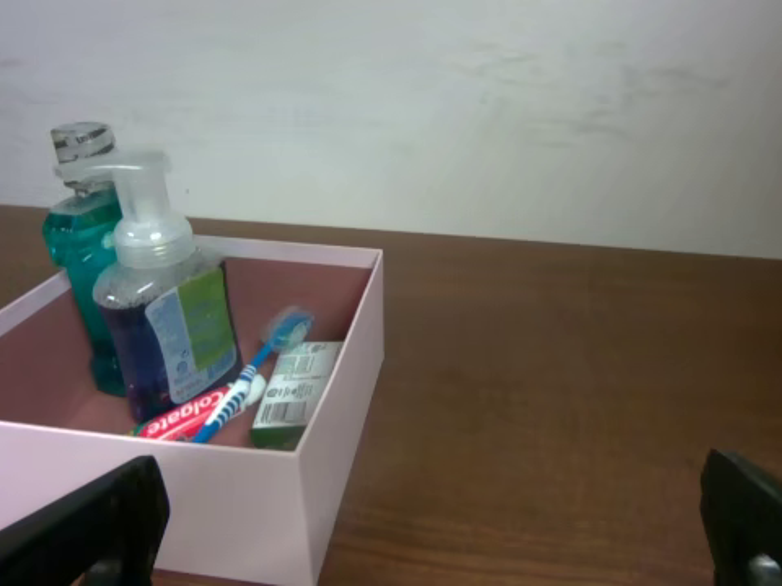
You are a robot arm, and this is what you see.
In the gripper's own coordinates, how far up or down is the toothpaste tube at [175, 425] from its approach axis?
Down by 13.6 cm.
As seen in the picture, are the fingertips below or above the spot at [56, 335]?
Below.
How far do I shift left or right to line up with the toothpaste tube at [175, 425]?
Left by 14.9 cm.
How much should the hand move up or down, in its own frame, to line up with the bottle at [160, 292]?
Down by 5.5 cm.
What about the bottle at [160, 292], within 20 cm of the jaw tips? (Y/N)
N.
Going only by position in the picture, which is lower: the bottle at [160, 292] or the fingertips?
The fingertips.
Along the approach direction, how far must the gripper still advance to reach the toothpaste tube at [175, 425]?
18.4 cm.
